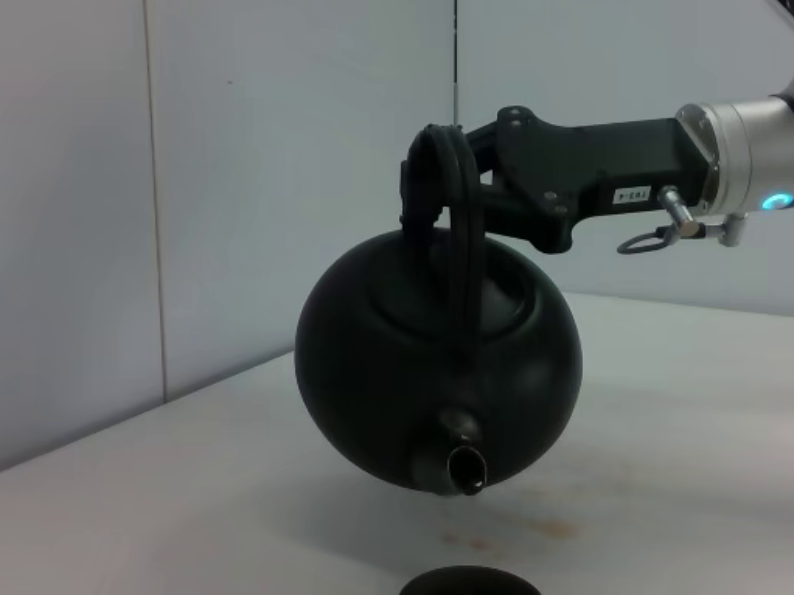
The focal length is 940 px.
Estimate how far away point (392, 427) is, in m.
0.37
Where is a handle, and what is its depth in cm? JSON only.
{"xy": [462, 254], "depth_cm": 36.7}
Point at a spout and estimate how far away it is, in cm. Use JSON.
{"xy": [462, 471], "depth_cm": 35.1}
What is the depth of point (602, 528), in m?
0.44
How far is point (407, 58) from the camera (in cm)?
86.7
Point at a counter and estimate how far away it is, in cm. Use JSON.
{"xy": [713, 471], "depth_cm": 50.1}
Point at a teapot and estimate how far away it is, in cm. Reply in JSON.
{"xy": [438, 356], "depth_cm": 36.8}
